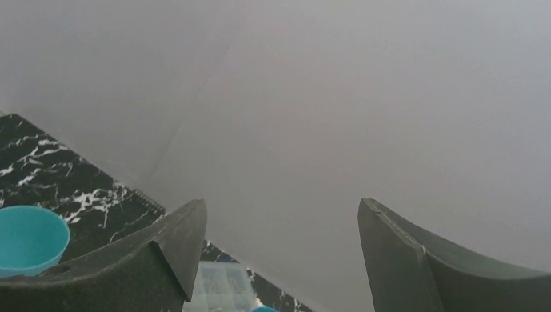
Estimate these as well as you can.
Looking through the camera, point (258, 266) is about 0.749 metres away.
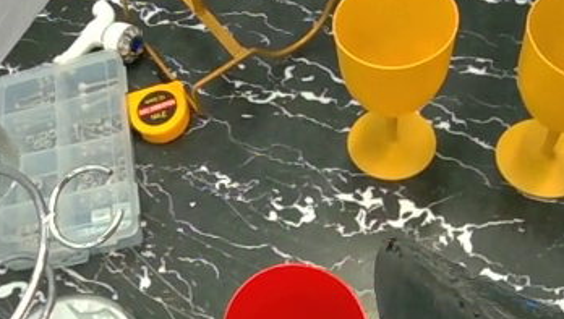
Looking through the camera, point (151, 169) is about 0.653 metres away.
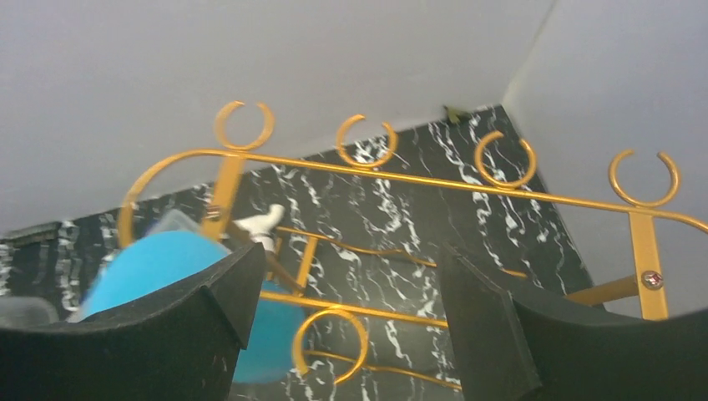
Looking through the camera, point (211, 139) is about 0.490 metres away.
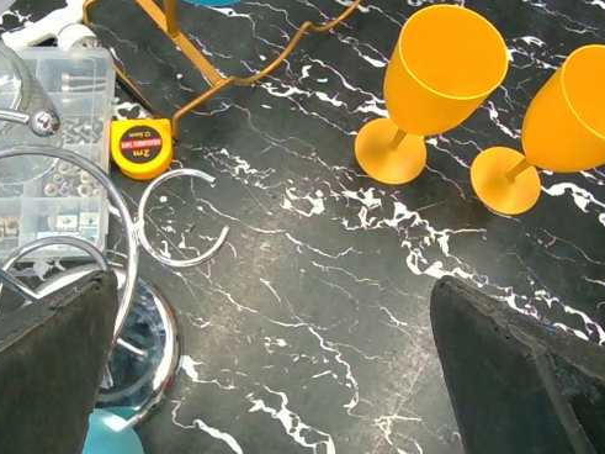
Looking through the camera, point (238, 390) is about 0.457 metres away.
